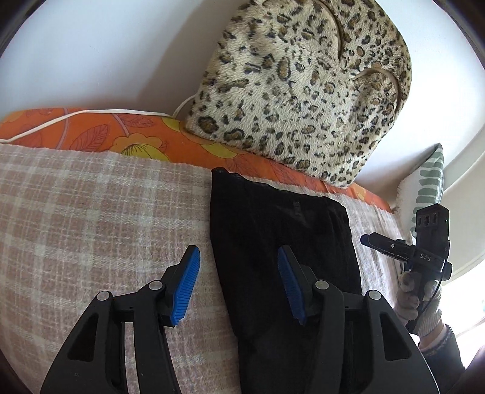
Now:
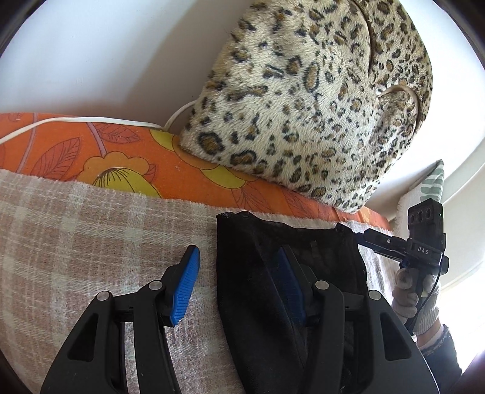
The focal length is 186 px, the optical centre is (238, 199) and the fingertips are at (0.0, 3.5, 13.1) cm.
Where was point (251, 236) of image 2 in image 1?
[241, 194]
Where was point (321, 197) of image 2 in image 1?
[307, 169]
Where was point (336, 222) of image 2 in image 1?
[323, 193]
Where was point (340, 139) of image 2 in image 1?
[318, 118]
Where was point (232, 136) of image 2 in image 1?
[223, 118]
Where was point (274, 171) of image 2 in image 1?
[260, 145]
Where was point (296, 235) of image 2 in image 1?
[280, 196]
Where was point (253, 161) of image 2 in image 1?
[241, 137]
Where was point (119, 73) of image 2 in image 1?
[133, 75]
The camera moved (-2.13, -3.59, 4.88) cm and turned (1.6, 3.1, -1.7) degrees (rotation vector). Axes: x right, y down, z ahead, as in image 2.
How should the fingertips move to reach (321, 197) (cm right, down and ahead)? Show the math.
In image 1: (307, 169)
Lens distortion: too large to triangulate
Depth by eye ≈ 25.0 cm
Right of the camera ≈ 12.0 cm
Down from the camera ≈ -0.4 cm
From the fingertips = (right, down, depth) − fingertips = (12.0, -0.4, 25.0) − (0.0, 3.5, 13.1) = (12.0, -3.9, 11.9) cm
Would closing now pinch that exact spot? no
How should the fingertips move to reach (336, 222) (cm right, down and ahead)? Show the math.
In image 1: (323, 193)
Lens distortion: too large to triangulate
Depth by eye ≈ 26.3 cm
Right of the camera ≈ 15.4 cm
Down from the camera ≈ 3.6 cm
From the fingertips = (right, down, depth) − fingertips = (15.4, 3.6, 26.3) − (0.0, 3.5, 13.1) = (15.4, 0.1, 13.2) cm
Would closing now pinch that exact spot? no
